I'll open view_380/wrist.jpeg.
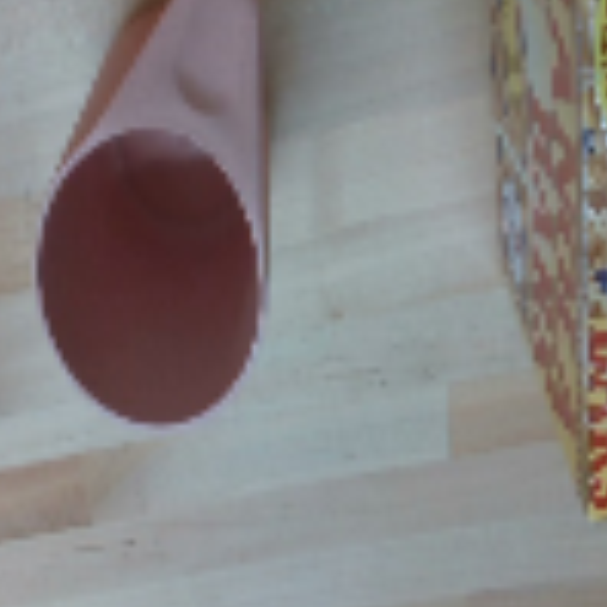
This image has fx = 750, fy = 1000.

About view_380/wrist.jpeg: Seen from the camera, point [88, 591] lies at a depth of 16.8 inches.
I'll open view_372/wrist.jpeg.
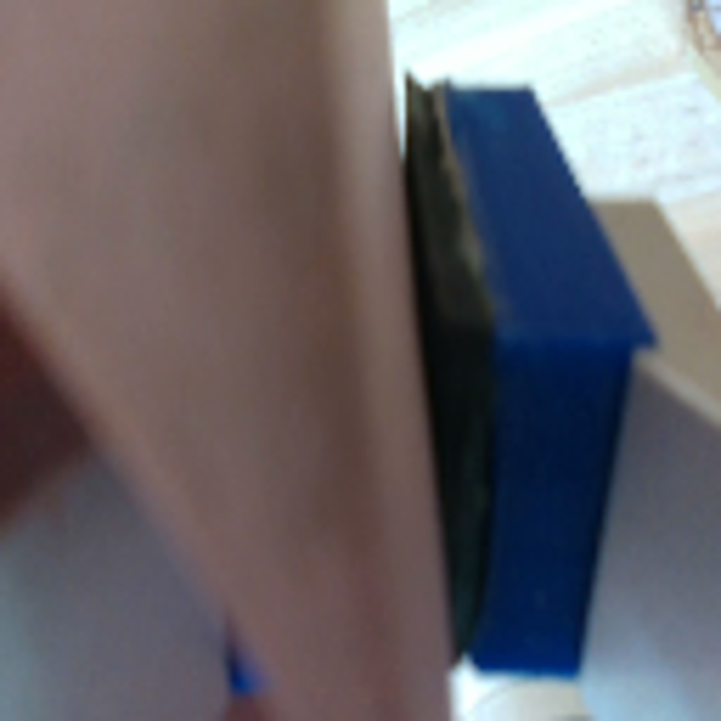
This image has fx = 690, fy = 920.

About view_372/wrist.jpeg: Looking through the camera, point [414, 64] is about 8.9 inches away.
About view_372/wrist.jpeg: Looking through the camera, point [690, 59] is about 9.0 inches away.
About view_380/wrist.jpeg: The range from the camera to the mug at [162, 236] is 13.3 inches.
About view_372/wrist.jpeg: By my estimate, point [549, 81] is 9.1 inches from the camera.
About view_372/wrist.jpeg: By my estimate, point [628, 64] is 9.0 inches from the camera.
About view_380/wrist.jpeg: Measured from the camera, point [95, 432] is 15.4 inches away.
